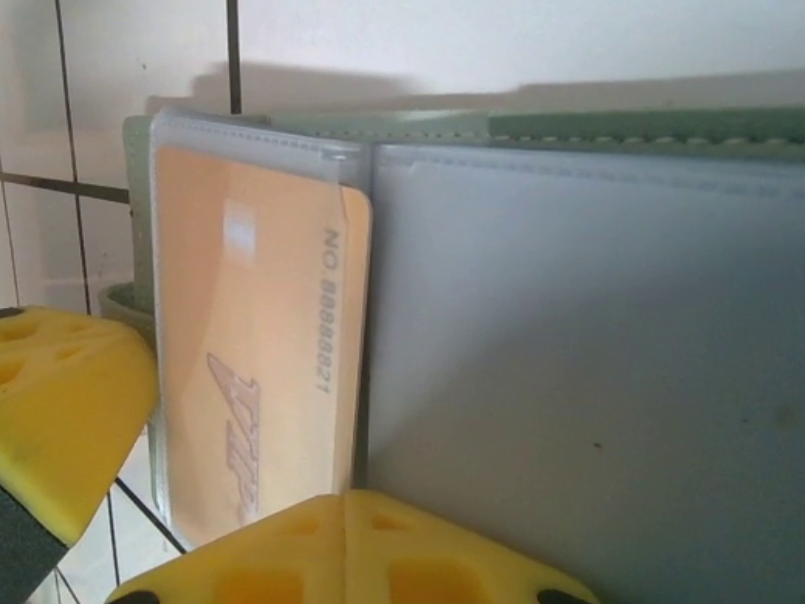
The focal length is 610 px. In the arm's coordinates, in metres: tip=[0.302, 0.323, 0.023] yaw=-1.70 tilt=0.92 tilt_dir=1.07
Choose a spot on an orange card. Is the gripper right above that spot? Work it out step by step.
Orange card: at (257, 355)
Where the gripper would land: (396, 504)
Offset right in the image ≈ -0.023 m
Offset up in the image ≈ 0.023 m
Image right, in the arm's axes = (cos(yaw), sin(yaw)) = (cos(-1.70), sin(-1.70)) = (-0.129, -0.992)
Image up, in the arm's axes = (-sin(yaw), cos(yaw)) = (0.992, -0.129)
Move = offset right × image right + offset up × image up = -0.023 × (-0.129, -0.992) + 0.023 × (0.992, -0.129) = (0.026, 0.020) m
Goal = tip + move = (0.302, 0.323) + (0.026, 0.020) = (0.328, 0.343) m
Distance to move = √(0.026² + 0.020²) = 0.033 m
Lined up (within 0.02 m)? 0.033 ≥ 0.02, so no
